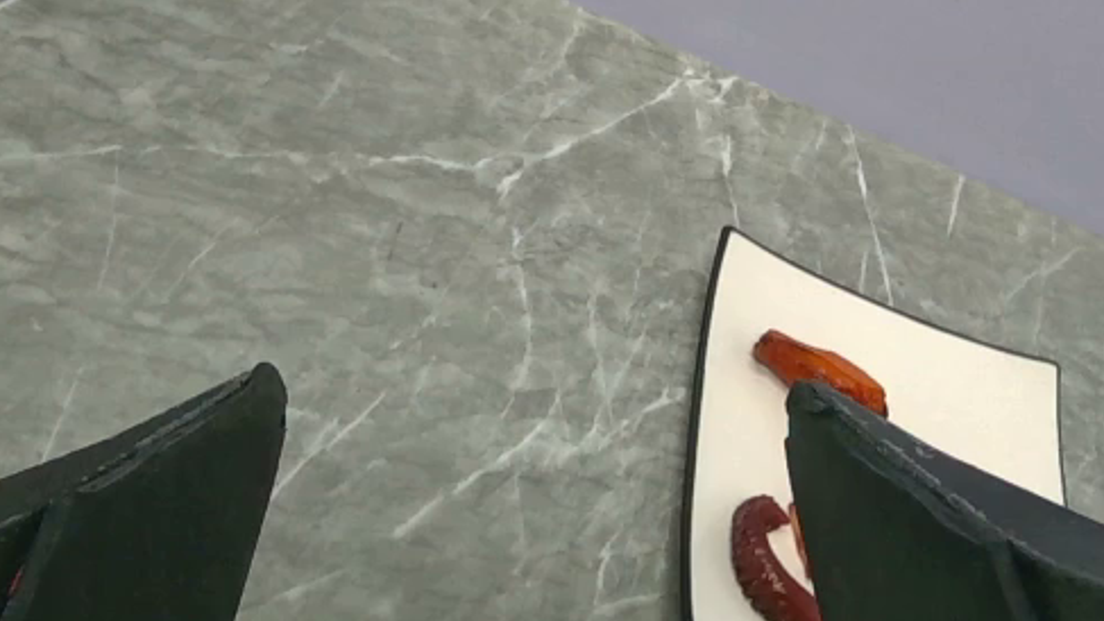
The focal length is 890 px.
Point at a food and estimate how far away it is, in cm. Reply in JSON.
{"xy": [792, 361], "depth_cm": 41.5}
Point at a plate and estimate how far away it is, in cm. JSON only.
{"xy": [973, 400], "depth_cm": 46.2}
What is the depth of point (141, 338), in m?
0.329
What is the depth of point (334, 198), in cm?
39.4
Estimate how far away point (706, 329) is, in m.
0.418
